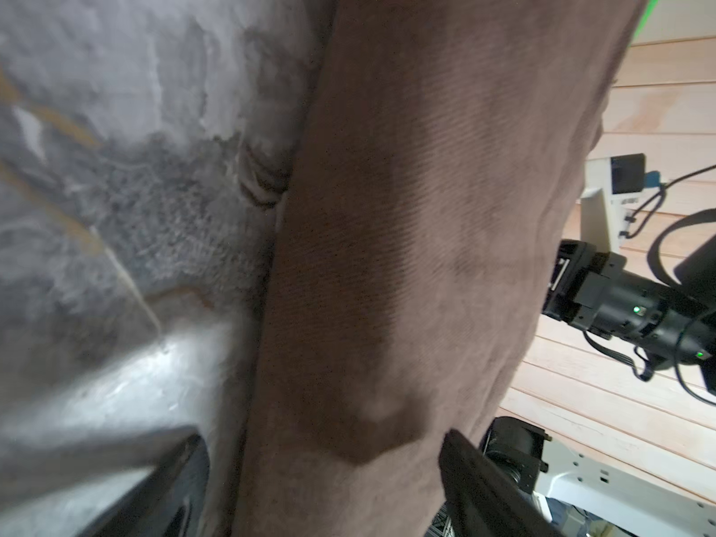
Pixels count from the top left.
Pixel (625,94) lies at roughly 58.1 centimeters from the camera.
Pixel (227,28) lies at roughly 6.9 centimeters from the camera.
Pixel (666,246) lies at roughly 61.0 centimeters from the camera.
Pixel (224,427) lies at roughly 9.6 centimeters from the camera.
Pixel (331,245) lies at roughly 7.5 centimeters from the camera.
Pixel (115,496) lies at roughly 6.8 centimeters from the camera.
